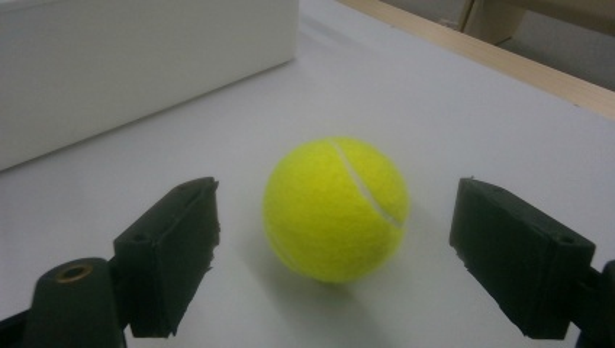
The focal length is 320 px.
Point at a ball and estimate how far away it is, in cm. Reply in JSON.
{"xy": [334, 209], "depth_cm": 11.9}
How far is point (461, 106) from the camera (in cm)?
26.0
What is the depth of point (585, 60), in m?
1.65
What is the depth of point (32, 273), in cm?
16.2
